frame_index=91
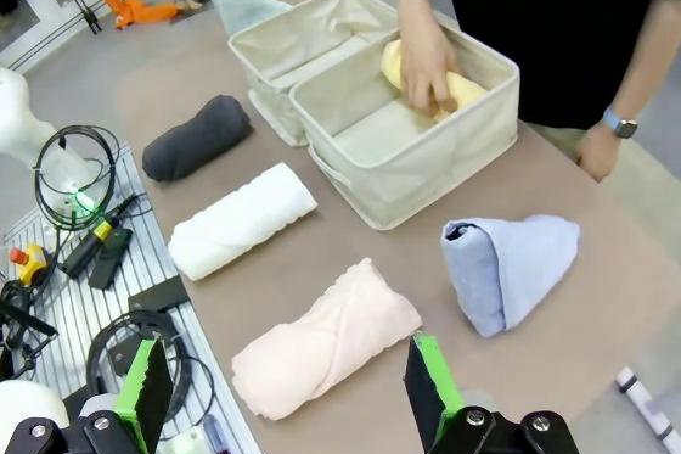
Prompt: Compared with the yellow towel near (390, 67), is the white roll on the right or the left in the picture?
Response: left

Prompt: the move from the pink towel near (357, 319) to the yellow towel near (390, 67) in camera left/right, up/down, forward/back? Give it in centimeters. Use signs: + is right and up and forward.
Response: 8.6, 35.3, 19.8

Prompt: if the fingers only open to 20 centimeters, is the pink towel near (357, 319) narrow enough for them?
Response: Yes

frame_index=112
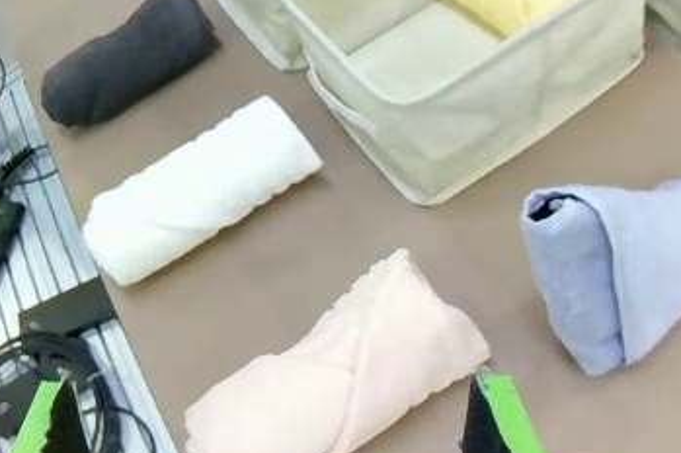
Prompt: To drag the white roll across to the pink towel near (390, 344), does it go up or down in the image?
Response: down

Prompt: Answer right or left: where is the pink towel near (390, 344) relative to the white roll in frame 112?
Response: right

